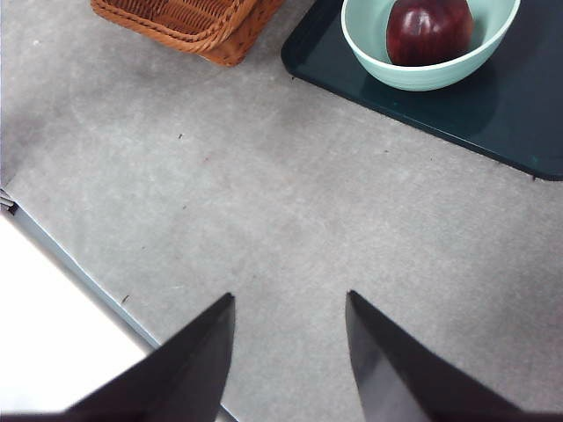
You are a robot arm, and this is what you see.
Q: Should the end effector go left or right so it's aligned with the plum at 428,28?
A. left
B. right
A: B.
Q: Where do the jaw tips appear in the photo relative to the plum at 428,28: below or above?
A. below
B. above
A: A.
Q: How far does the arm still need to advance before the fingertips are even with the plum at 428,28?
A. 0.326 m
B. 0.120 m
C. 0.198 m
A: C.
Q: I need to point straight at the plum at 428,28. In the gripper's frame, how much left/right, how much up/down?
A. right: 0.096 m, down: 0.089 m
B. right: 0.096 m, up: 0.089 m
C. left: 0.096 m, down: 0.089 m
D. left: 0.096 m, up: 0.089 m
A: B.
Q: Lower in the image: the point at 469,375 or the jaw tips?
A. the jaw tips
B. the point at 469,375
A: B.
